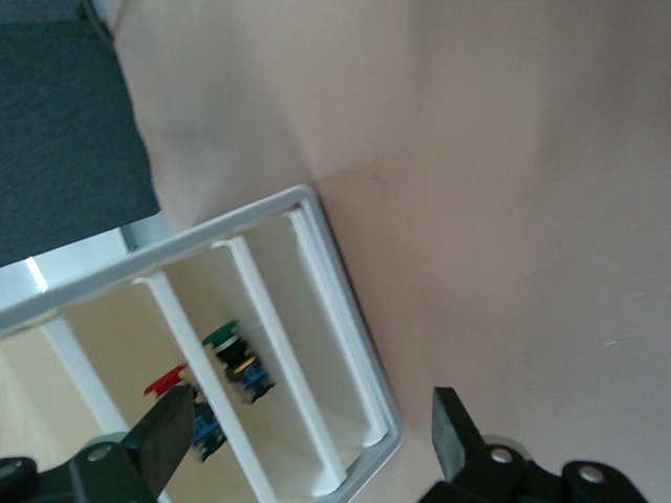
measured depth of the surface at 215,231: 30.7 cm
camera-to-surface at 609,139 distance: 19.2 cm
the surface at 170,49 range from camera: 46.9 cm
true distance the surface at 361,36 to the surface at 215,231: 17.2 cm
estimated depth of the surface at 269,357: 38.2 cm
